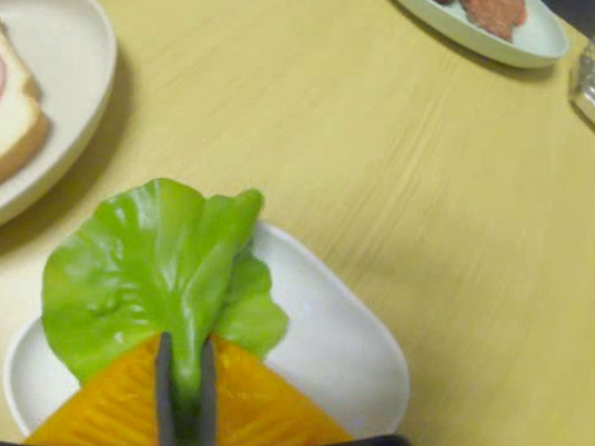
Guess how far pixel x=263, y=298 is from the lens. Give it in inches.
About 6.5 in.
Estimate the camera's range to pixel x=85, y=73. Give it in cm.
About 18.7 cm.
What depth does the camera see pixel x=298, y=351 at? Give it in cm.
About 16.2 cm.
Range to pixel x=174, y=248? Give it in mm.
About 144 mm.
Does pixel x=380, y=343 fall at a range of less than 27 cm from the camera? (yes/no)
Yes.
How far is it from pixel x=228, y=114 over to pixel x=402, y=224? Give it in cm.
About 11.6 cm.
